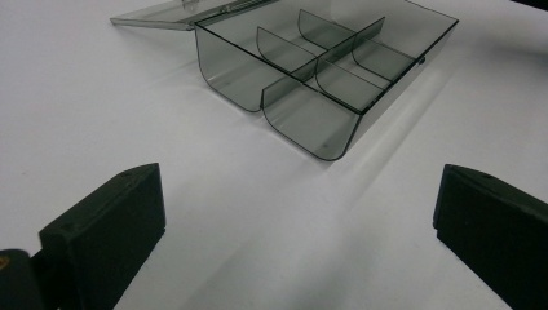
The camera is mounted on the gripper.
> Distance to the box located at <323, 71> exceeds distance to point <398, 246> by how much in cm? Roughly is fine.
8 cm
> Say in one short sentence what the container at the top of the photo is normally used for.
It is used to store and sort small items.
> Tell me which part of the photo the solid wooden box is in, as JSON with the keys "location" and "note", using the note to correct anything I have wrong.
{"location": "top", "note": "The box is not solid wood; it looks like see-through grey plastic."}
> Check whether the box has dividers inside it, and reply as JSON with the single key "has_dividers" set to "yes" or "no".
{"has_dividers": "yes"}
